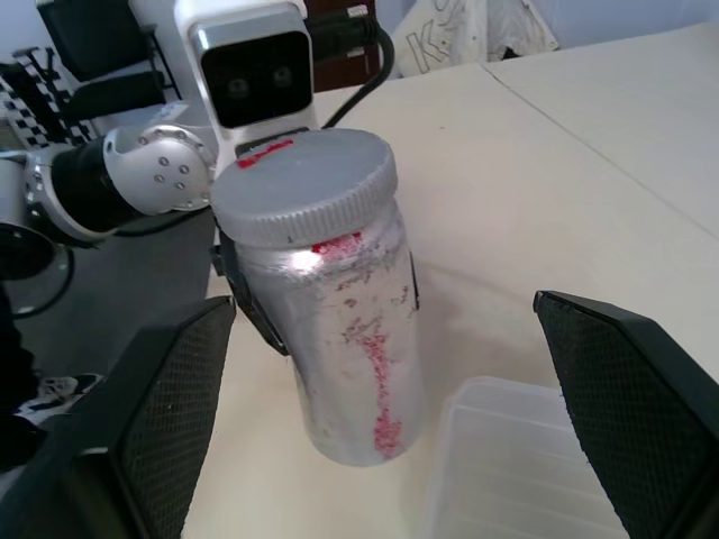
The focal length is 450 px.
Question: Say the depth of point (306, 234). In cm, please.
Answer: 10.3 cm from the camera.

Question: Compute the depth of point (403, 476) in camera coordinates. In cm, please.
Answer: 22.4 cm from the camera.

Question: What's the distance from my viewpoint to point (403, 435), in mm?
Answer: I'd say 152 mm.

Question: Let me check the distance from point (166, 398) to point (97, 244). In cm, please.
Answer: About 28.7 cm.

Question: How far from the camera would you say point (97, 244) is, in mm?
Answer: About 308 mm.

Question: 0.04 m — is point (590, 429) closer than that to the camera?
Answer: No.

